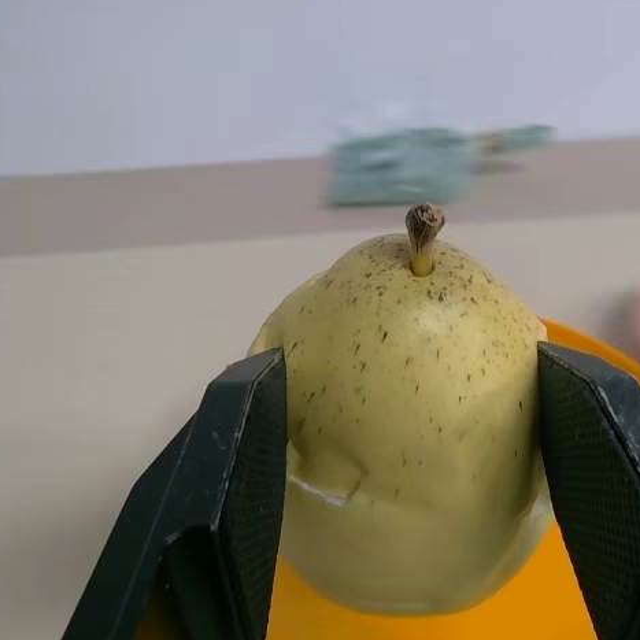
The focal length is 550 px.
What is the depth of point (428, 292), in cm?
9.3
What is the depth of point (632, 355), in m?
0.283
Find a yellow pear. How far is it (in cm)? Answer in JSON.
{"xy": [402, 424], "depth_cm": 8.6}
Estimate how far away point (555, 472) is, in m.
0.088
